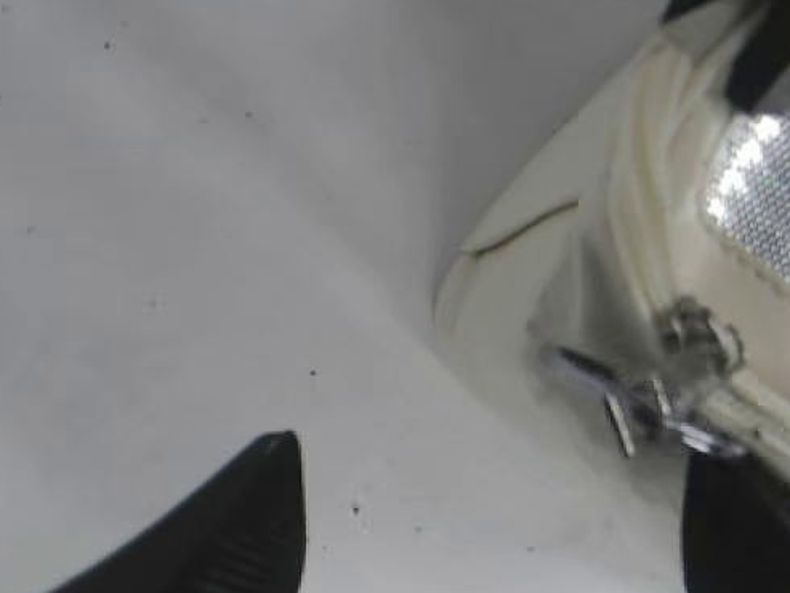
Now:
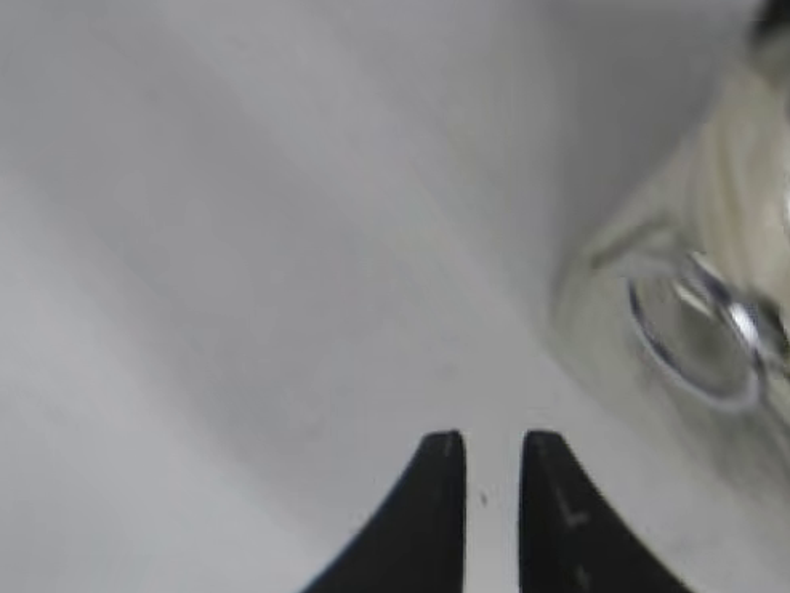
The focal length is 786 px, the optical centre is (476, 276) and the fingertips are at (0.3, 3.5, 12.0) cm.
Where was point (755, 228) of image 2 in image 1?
[675, 224]
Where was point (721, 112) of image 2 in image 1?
[639, 93]
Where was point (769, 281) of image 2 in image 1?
[693, 284]
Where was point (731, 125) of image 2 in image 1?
[649, 107]
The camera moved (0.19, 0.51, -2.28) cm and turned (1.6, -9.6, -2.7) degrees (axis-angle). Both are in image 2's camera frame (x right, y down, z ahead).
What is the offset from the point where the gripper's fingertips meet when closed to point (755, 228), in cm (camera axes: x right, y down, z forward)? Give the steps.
Same point in image 1: (675, 224)
Lens distortion: small
Without the rotation = (675, 224) rotated by (-1.6, 9.6, 2.7) degrees = (824, 257)
Disparity in x = 824 - 755 = 69 px
Pixels from centre = 824 - 476 = 348 px
Depth = (focal length * move right - pixels from centre * move ahead) / disparity = (786 * 0.19 - 348 * (-2.28)) / 69 = (149.34 - (-793.44)) / 69 = 942.78 / 69 = 13.7 cm
Right of the camera = (x - centre x) * depth / focal length = (755 - 476) * 13.7 / 786 = 4.9 cm
Down from the camera = (y - centre y) * depth / focal length = (228 - 276) * 13.7 / 786 = -0.8 cm
From the fingertips = (right, down, depth) - fingertips = (4.9, -0.8, 13.7) - (0.3, 3.5, 12.0) = (4.6, -4.3, 1.7) cm
Is that point where the fingertips would close? no
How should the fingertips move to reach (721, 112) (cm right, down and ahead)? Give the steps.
Same point in image 1: (639, 93)
Lens distortion: small
Without the rotation = (639, 93) rotated by (-1.6, 9.6, 2.7) degrees = (790, 119)
Disparity in x = 790 - 721 = 69 px
Pixels from centre = 790 - 476 = 314 px
Depth = (focal length * move right - pixels from centre * move ahead) / disparity = (786 * 0.19 - 314 * (-2.28)) / 69 = (149.34 - (-715.92)) / 69 = 865.26 / 69 = 12.5 cm
Right of the camera = (x - centre x) * depth / focal length = (721 - 476) * 12.5 / 786 = 3.9 cm
Down from the camera = (y - centre y) * depth / focal length = (112 - 276) * 12.5 / 786 = -2.6 cm
From the fingertips = (right, down, depth) - fingertips = (3.9, -2.6, 12.5) - (0.3, 3.5, 12.0) = (3.6, -6.1, 0.5) cm
Is that point where the fingertips would close? no
